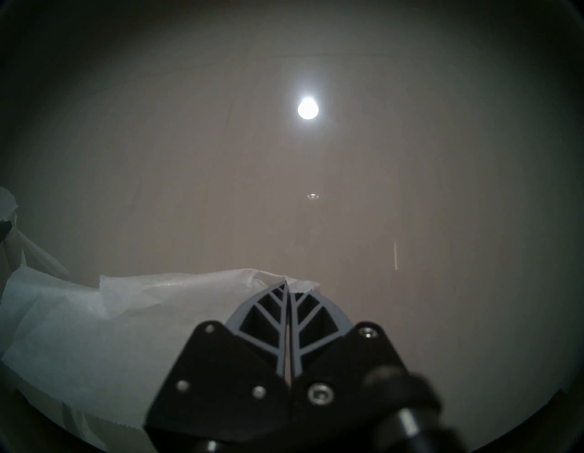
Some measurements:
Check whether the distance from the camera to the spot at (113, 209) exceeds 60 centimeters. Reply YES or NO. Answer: NO
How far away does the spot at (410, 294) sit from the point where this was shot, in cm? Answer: Roughly 21.3 centimeters
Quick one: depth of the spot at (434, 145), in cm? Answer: Roughly 27.2 centimeters
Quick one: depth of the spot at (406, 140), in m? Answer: Roughly 0.280 meters
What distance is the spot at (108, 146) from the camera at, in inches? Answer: Roughly 14.0 inches
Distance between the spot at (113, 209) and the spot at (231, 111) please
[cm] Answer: Roughly 23.6 centimeters
